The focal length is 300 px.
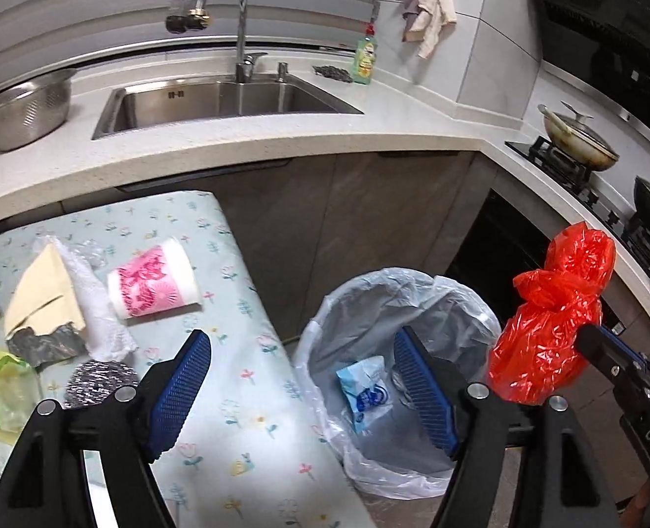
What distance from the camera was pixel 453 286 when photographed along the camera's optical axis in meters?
0.348

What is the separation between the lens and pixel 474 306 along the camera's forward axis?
1.109ft

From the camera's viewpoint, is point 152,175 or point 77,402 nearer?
point 77,402

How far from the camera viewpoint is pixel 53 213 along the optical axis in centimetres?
33.1

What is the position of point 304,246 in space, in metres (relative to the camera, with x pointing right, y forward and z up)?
(-0.047, 0.703, 0.041)

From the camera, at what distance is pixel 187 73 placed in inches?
28.52

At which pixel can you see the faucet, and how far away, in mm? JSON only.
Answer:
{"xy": [242, 27], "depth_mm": 620}

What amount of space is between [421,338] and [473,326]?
9.0 centimetres

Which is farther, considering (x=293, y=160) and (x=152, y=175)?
(x=293, y=160)

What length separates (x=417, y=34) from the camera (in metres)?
0.746

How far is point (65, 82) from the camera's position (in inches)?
14.17

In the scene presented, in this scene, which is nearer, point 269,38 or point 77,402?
point 77,402

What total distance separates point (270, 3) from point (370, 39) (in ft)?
1.185

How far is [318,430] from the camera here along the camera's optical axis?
0.224 metres

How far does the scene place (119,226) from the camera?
342 mm

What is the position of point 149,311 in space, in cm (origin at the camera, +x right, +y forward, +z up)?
(-16.3, 24.8, -4.6)

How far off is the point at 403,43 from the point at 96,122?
39.60 inches

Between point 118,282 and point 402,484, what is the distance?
309mm
